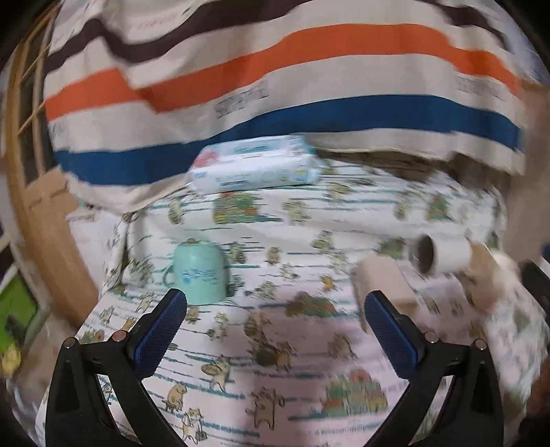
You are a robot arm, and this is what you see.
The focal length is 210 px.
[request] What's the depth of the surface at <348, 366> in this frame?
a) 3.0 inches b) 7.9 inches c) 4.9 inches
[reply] b
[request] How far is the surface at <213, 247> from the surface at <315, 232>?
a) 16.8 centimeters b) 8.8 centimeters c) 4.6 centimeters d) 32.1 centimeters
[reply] a
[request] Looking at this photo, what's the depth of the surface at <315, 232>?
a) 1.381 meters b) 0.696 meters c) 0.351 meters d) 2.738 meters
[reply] c
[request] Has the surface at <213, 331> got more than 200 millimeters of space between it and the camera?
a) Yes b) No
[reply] a
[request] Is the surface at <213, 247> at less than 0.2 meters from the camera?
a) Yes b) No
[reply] b
